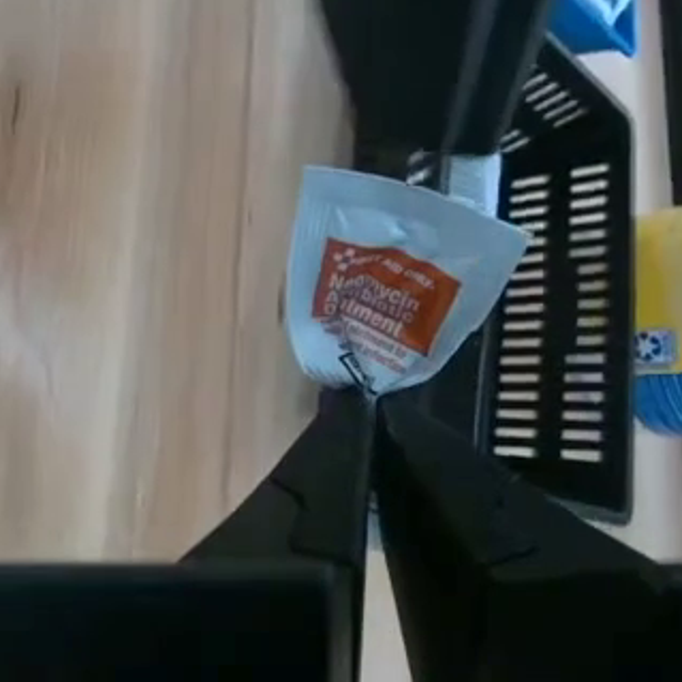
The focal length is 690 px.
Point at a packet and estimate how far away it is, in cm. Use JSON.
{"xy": [400, 257], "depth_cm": 9.9}
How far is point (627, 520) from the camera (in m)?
0.212
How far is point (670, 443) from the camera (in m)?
0.376
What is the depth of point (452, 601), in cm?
6.6
